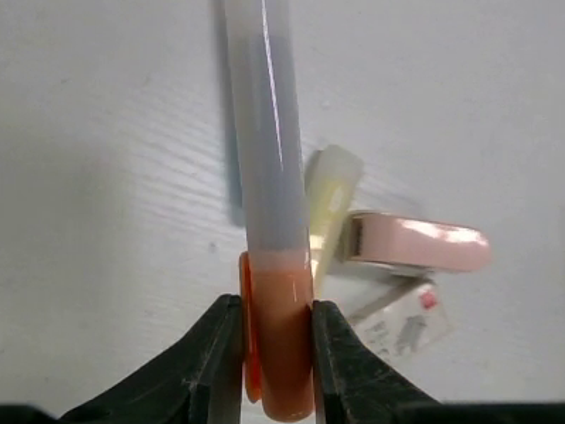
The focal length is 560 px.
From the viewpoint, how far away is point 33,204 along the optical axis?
22.5 cm

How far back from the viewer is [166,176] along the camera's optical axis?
9.77 inches

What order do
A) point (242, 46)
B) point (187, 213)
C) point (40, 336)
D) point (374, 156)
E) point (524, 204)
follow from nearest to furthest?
point (242, 46) < point (40, 336) < point (187, 213) < point (374, 156) < point (524, 204)

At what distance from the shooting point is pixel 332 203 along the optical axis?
26.4 centimetres

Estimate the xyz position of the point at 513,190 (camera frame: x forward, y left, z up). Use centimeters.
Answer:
(33.2, -14.0, 1.3)

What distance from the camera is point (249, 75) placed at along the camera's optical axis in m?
0.140

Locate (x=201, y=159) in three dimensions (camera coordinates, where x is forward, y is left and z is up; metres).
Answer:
(0.255, 0.036, 0.023)

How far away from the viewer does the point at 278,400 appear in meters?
0.134

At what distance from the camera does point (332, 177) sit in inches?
10.63

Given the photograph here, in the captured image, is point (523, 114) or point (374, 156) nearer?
point (374, 156)

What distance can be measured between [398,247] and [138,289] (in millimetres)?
118

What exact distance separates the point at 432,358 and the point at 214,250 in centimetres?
13.3

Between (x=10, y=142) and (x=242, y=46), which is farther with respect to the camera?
(x=10, y=142)

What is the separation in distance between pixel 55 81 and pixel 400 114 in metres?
0.172

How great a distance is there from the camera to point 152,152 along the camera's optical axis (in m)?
0.247

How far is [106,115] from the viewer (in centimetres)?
24.2

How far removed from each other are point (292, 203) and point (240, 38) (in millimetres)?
43

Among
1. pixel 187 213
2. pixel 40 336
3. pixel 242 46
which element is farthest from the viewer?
pixel 187 213

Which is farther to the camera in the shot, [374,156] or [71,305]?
[374,156]

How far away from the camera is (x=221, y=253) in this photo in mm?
253

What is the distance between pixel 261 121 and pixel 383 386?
77 mm

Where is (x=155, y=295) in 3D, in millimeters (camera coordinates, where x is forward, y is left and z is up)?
(239, 55, -36)

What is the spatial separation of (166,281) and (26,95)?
0.094m
